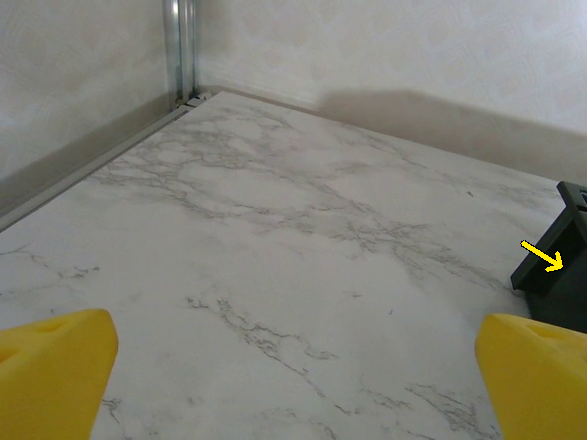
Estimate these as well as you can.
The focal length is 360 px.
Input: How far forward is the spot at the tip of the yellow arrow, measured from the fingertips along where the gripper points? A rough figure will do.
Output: 12 cm
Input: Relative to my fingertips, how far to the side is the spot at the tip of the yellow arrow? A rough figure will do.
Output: right: 17 cm
